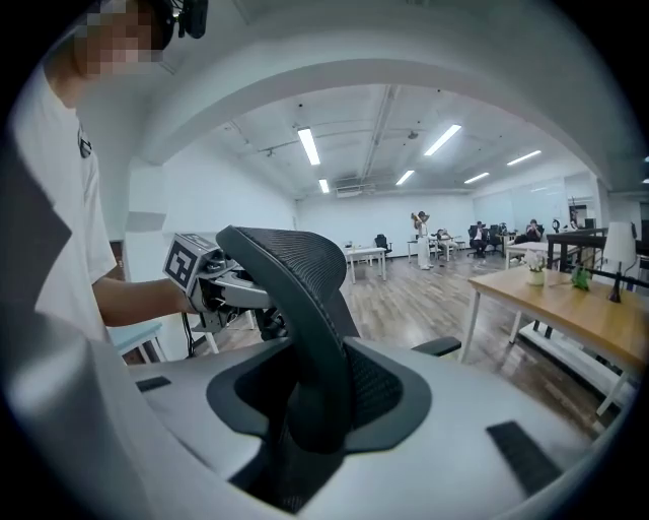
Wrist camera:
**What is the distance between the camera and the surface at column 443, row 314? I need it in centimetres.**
About 160.7 centimetres.

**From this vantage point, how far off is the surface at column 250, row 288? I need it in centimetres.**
About 18.6 centimetres.

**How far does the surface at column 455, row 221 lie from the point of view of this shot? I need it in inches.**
About 184.7 inches.

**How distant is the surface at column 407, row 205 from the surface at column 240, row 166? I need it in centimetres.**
About 528.6 centimetres.

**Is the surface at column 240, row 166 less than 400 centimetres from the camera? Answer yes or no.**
Yes.

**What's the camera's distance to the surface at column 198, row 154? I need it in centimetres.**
About 145.4 centimetres.

